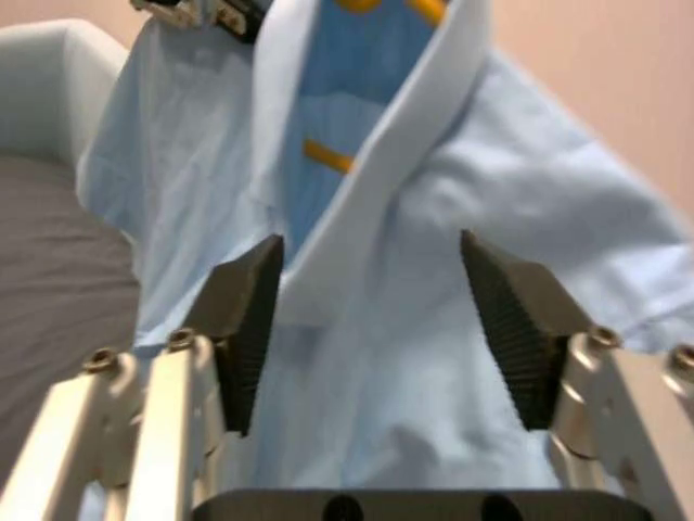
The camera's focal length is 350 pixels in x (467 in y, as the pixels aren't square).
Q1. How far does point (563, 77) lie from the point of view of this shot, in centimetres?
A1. ~57.6 centimetres

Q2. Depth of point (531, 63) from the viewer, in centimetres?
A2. ~59.3 centimetres

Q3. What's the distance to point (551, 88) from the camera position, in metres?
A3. ~0.586 metres

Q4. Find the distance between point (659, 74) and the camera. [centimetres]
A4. ~51.9 centimetres

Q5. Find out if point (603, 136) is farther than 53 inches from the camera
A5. Nope

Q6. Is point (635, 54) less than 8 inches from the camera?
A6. Nope

